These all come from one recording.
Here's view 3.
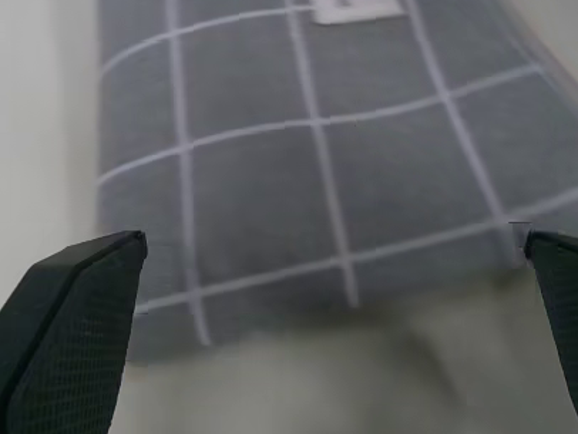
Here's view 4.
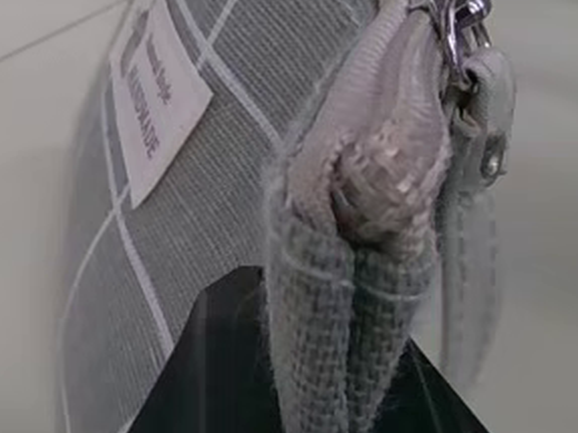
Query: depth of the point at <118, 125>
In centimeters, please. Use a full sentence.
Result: Measured from the camera, the point at <118, 125> is 16.5 cm away.
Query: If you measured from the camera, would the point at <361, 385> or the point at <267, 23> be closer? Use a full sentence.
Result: When the point at <361, 385> and the point at <267, 23> are compared by distance to the camera, the closer is the point at <361, 385>.
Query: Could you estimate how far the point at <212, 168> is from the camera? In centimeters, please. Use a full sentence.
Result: In this image, the depth of the point at <212, 168> is roughly 12.7 cm.
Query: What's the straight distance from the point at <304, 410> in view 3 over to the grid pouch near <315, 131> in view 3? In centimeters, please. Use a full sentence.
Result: The grid pouch near <315, 131> in view 3 lies at a distance from the point at <304, 410> in view 3 of about 6.1 cm.
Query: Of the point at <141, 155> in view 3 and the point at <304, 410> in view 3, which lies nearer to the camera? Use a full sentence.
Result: Between the point at <141, 155> in view 3 and the point at <304, 410> in view 3, the lens is nearest to the point at <304, 410> in view 3.
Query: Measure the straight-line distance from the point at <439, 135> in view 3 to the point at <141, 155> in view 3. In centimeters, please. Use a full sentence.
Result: The vector from the point at <439, 135> in view 3 to the point at <141, 155> in view 3 has a length of 7.0 cm.
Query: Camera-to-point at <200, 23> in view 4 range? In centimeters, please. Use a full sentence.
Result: The point at <200, 23> in view 4 lies at roughly 14.1 cm from the camera.
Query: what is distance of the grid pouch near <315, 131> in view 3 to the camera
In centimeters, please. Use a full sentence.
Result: The grid pouch near <315, 131> in view 3 sits 13.0 cm from the camera.
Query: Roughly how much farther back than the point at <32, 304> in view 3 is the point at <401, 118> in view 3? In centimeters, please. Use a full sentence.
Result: The difference in camera distance, the point at <401, 118> in view 3 minus the point at <32, 304> in view 3, is 6.3 cm.
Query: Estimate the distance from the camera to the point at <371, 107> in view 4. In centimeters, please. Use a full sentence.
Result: The point at <371, 107> in view 4 is at a depth of 6.8 cm.
